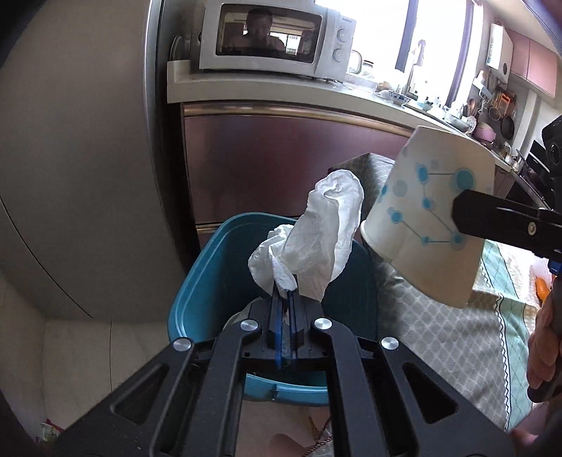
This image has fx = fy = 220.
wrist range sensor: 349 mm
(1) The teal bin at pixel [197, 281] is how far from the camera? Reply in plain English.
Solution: Its depth is about 8.3 inches.
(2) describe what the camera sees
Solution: A black gripper holds a crumpled white piece over a teal bin on a kitchen floor, with a counter, a microwave and a cloth-covered table around it.
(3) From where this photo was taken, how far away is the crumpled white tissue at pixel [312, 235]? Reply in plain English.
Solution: The camera is 4.6 inches from the crumpled white tissue at pixel [312, 235].
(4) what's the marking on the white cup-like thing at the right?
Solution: It has blue dots, some of them joined by thin lines.
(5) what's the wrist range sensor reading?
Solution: 349 mm
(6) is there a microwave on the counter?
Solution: Yes, a white microwave is sitting on the counter.
